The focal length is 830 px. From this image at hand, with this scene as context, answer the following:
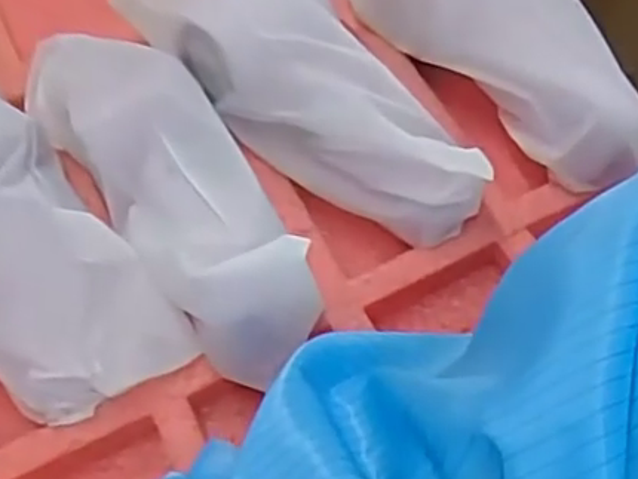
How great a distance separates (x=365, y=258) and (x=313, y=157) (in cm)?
5.7

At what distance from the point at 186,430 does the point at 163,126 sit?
0.422 ft

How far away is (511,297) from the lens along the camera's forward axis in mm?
254

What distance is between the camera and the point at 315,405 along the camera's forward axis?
261 millimetres

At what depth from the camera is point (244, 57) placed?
1.217 feet

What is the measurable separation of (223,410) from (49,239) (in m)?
0.100

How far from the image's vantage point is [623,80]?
1.163ft

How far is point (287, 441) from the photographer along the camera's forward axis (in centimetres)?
24.7

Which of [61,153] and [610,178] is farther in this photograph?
[61,153]

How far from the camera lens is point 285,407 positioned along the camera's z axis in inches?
10.09

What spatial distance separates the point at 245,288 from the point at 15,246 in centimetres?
9.9

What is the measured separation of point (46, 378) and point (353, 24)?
9.11 inches

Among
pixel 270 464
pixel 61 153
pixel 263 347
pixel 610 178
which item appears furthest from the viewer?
pixel 61 153

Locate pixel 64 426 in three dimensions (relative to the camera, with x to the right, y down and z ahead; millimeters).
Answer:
(-103, 76, 345)

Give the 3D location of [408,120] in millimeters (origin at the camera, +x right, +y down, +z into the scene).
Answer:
(39, -51, 361)

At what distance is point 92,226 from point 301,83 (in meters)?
0.107

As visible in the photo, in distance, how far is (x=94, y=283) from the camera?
342 mm

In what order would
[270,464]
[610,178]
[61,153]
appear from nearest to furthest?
[270,464], [610,178], [61,153]

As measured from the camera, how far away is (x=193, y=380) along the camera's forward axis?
349 mm

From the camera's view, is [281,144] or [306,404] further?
[281,144]

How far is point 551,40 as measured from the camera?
0.372 m

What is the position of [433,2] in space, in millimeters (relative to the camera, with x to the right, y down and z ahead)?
(54, -110, 391)

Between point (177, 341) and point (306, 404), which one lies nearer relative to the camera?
point (306, 404)
